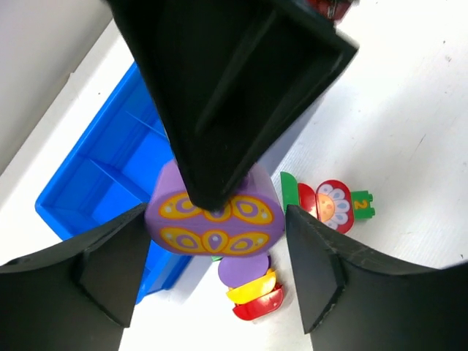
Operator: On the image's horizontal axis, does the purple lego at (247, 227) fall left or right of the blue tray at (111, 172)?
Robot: right
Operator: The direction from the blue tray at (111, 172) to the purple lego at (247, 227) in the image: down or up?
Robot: down
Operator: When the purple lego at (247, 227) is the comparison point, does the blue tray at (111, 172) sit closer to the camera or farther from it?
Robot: farther
